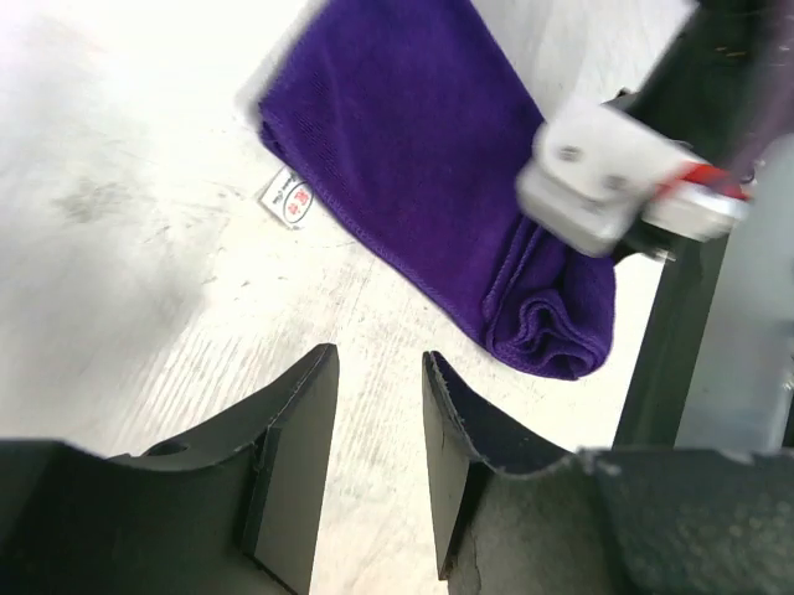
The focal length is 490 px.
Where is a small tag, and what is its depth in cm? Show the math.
Location: (288, 197)
Edges: (272, 183), (307, 213)
Apparent size = sqrt((307 - 272)**2 + (213 - 183)**2) = 46 px
Real size ~ 2.1 cm
Depth = focal length * real size / apparent size = 490 * 2.1 / 46 = 22.4 cm
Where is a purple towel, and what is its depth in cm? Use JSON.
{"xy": [398, 108], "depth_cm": 25.4}
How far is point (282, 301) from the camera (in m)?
0.23
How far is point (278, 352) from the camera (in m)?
0.23
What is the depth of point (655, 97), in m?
0.22
